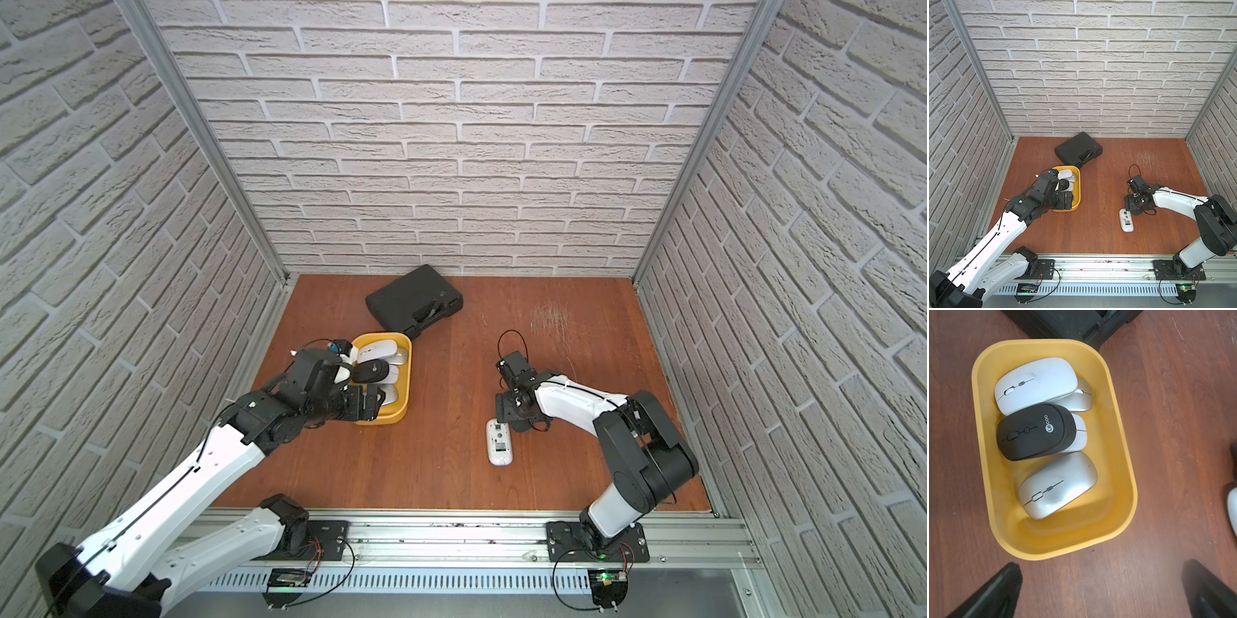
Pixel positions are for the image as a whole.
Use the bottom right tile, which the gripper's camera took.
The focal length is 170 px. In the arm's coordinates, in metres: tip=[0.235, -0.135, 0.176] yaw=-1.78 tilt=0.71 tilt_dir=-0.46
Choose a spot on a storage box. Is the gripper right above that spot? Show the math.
Storage box: pixel (1122, 444)
Going straight down, the gripper lands at: (1082, 533)
Error right in the image ≈ 0.046 m
Error up in the image ≈ 0.105 m
Image right, in the arm's axes = (cos(yaw), sin(yaw)) = (cos(-1.78), sin(-1.78)) = (-0.208, -0.978)
Image up, in the arm's axes = (-sin(yaw), cos(yaw)) = (0.978, -0.208)
Move = error right × image right + error up × image up = 0.046 × (-0.208, -0.978) + 0.105 × (0.978, -0.208) = (0.093, -0.067) m
Goal = tip + move = (0.235, -0.135) + (0.093, -0.067) = (0.328, -0.202) m
Distance to move = √(0.093² + (-0.067)²) = 0.115 m
Lined up (within 0.02 m)? 0.115 ≥ 0.02, so no
